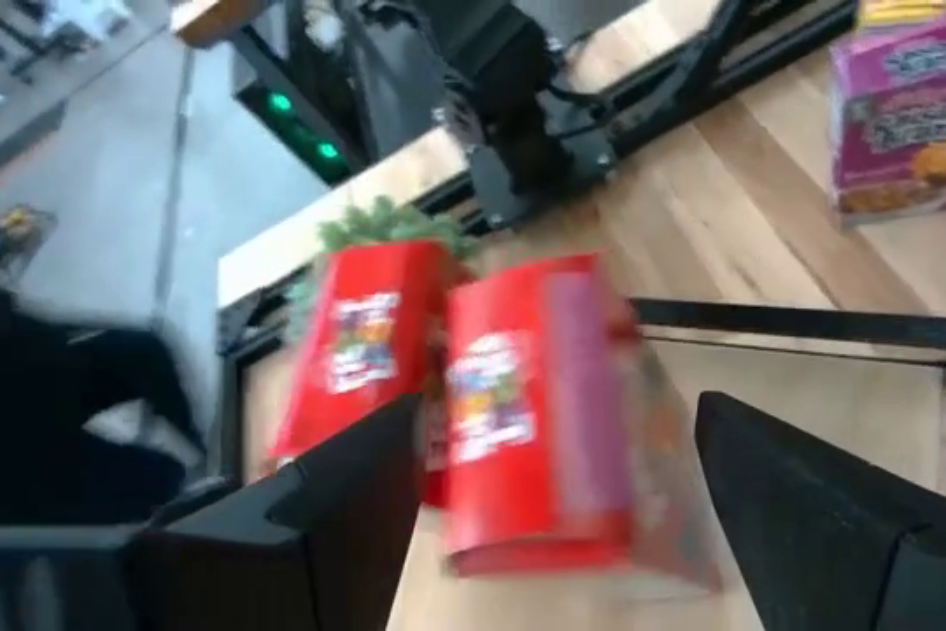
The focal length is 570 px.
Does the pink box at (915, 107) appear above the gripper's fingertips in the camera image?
yes
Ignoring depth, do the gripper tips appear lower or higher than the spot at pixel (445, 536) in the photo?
higher
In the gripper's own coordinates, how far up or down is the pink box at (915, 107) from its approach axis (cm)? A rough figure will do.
6 up
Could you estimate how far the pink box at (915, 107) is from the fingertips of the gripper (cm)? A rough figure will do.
31
